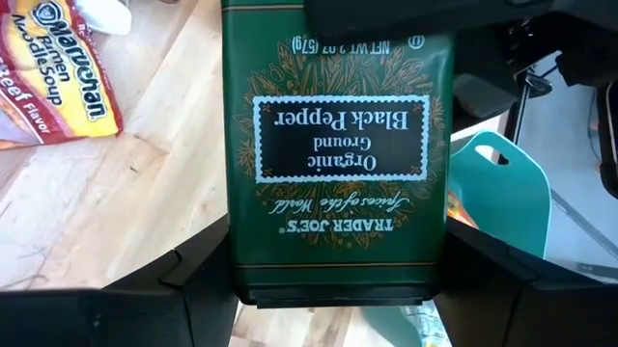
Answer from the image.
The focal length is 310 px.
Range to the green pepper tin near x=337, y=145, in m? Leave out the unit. 0.076
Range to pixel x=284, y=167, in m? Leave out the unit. 0.076
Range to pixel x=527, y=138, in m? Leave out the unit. 2.206
